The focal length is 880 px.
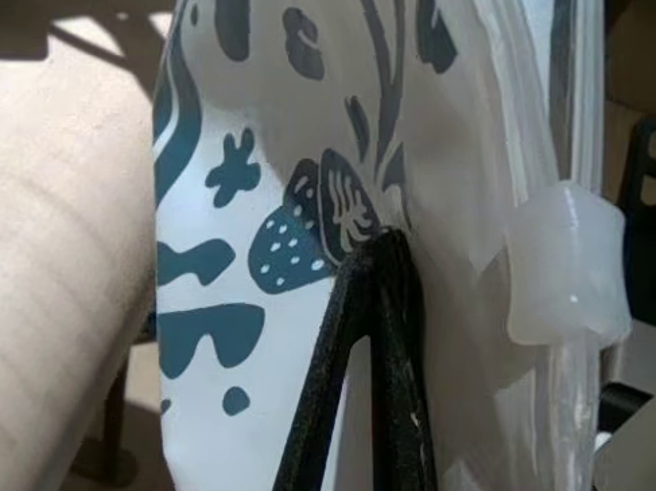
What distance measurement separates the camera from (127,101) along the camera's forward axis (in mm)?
316

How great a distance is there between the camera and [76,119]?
30.5cm

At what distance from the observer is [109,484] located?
1002mm

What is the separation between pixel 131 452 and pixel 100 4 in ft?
2.573

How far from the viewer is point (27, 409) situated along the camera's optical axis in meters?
0.252

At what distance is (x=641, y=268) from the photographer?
0.573 m

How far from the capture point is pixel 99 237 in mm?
286

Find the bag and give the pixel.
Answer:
[333, 39]

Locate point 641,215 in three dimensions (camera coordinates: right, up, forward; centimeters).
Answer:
(22.0, 2.0, 61.3)

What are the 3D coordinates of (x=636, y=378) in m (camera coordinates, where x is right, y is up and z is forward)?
(0.184, -0.080, 0.518)

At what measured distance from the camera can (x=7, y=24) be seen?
32.2cm

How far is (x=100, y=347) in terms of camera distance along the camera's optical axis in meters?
0.278
